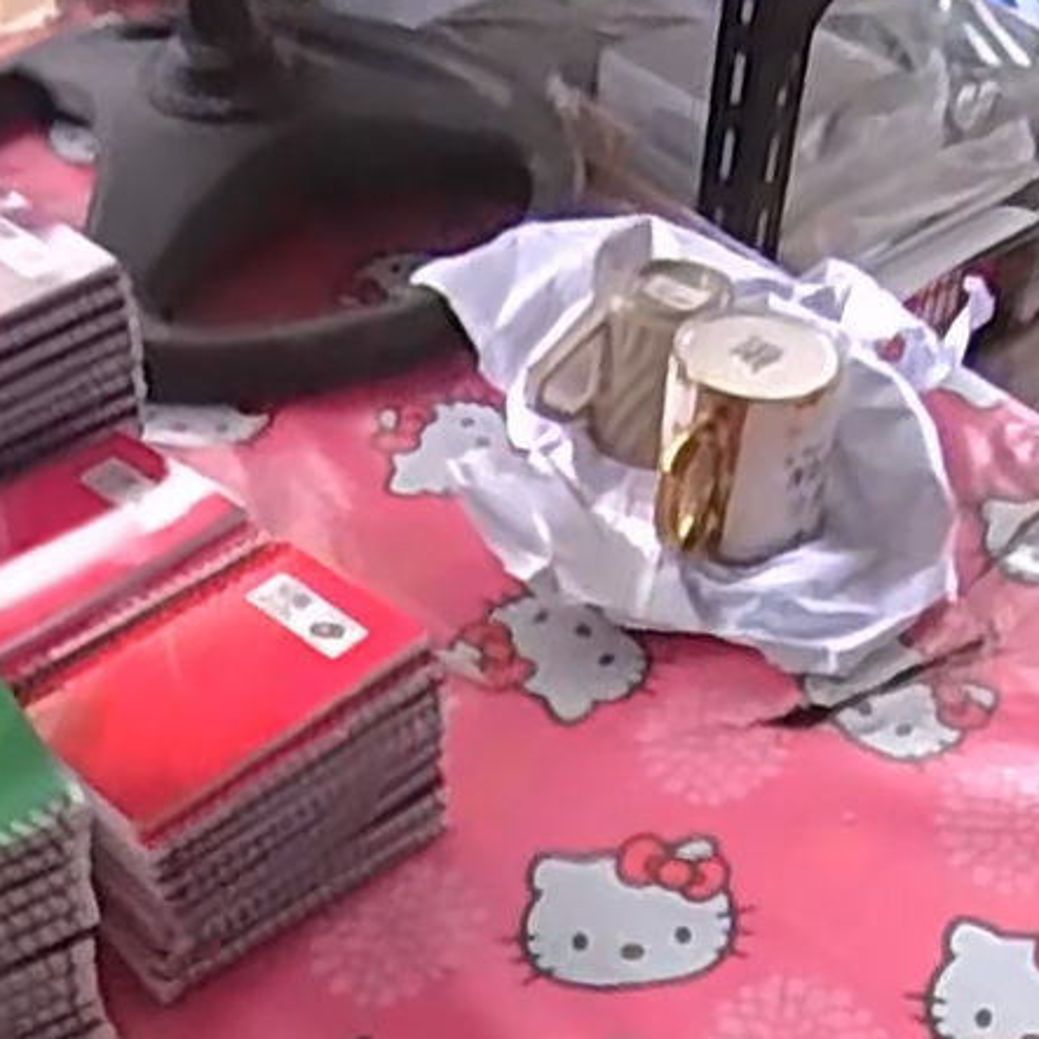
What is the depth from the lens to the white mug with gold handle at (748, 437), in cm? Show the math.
Edge pixels: (764, 304), (730, 571)
True span across the line of sight ≈ 12.6 cm
Span in pixels = √((764 − 730)² + (571 − 304)²) = 269 px
Focal length ≈ 1760 px
Distance = focal length × true span ÷ span in pixels = 1760 × 12.6 ÷ 269 = 82.4 cm
